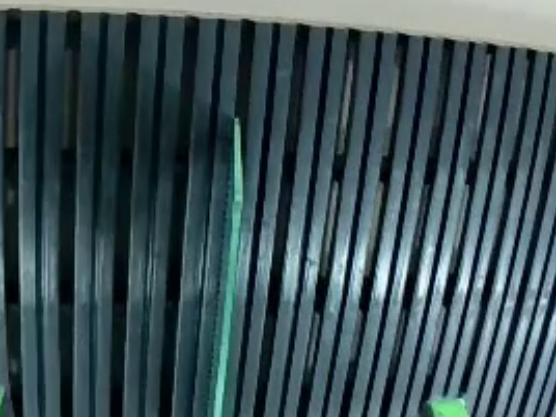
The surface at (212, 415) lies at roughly 0.235m from the camera.
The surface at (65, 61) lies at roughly 0.191m from the camera.
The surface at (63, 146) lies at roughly 0.198m from the camera.
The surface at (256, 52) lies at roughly 0.204m from the camera.
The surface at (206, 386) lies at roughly 0.233m from the camera.
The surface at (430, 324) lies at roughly 0.252m from the camera.
